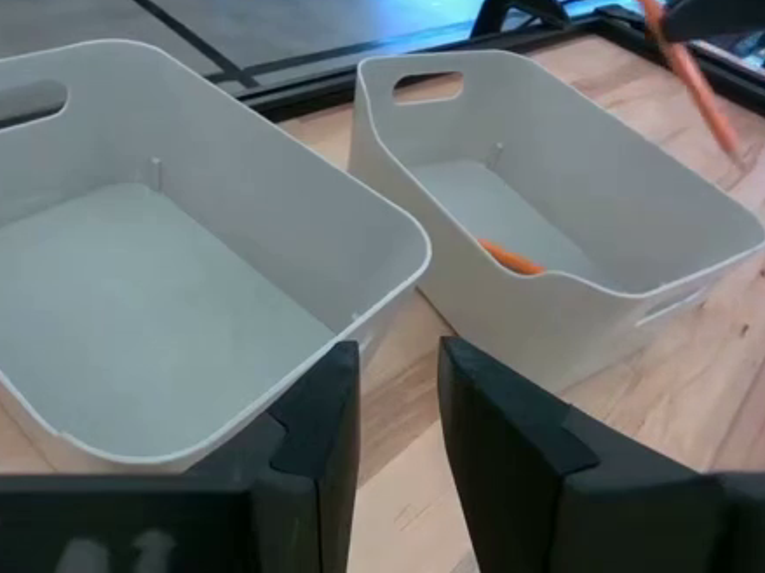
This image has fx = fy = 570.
If you stood in front of the camera, facing it, which way, left or right, would you turn your head to look straight at the white bin near (509, 164)?
Left.
Suppose the picture is shown in a mirror. Does the orange pencil near (676, 53) then appear on the left?
Yes.
